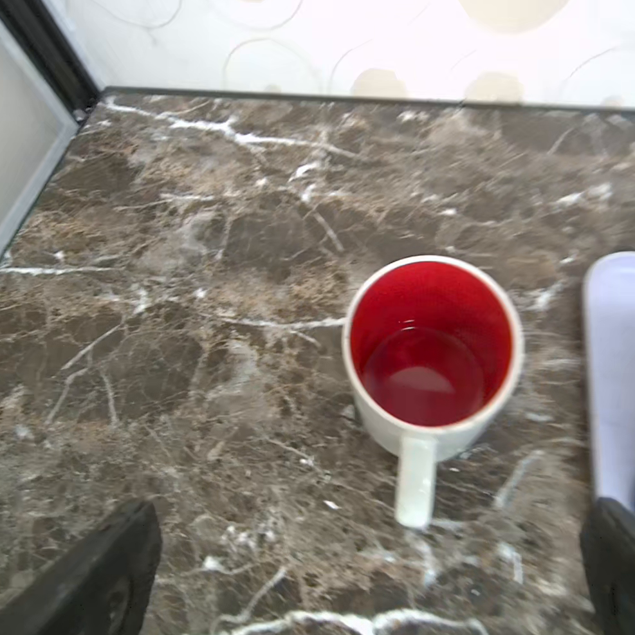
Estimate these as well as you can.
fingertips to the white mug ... 0.166 m
